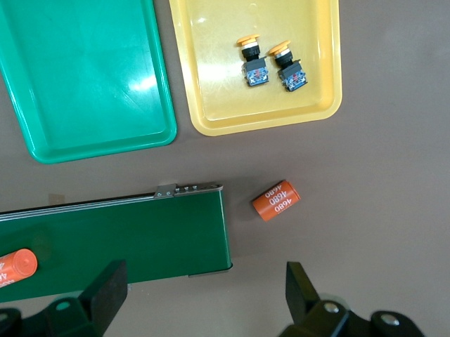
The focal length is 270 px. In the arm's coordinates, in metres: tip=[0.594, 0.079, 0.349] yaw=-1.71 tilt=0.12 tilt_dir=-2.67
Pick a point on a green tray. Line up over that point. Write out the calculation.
Green tray: at (83, 70)
Going straight down, the gripper lands at: (206, 162)
Error right in the image ≈ -0.202 m
Error up in the image ≈ 0.163 m
Image right, in the arm's axes = (cos(yaw), sin(yaw)) = (cos(-1.71), sin(-1.71)) = (-0.139, -0.990)
Image up, in the arm's axes = (-sin(yaw), cos(yaw)) = (0.990, -0.139)
Move = error right × image right + error up × image up = -0.202 × (-0.139, -0.990) + 0.163 × (0.990, -0.139) = (0.189, 0.177) m
New position = tip + move = (0.594, 0.079) + (0.189, 0.177) = (0.783, 0.256) m
Distance to move = √(0.189² + 0.177²) = 0.259 m
Lined up to begin with (within 0.02 m)? 0.259 ≥ 0.02, so no
